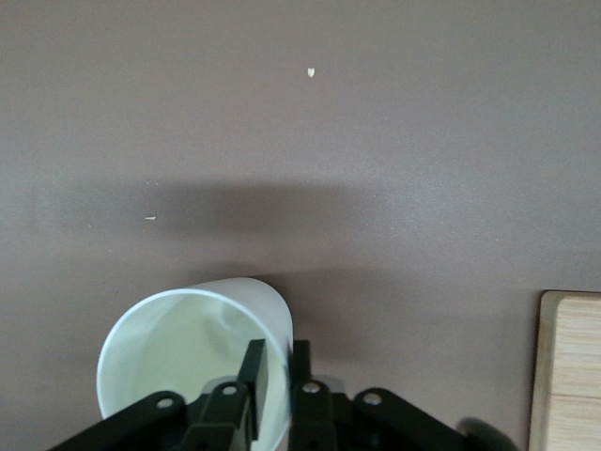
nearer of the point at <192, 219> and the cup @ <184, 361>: cup @ <184, 361>
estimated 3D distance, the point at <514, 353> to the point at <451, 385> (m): 0.040
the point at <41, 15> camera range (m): 0.218
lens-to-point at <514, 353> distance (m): 0.207
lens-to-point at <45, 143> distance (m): 0.221
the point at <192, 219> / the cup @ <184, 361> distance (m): 0.080
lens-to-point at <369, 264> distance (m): 0.211
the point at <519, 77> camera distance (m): 0.201
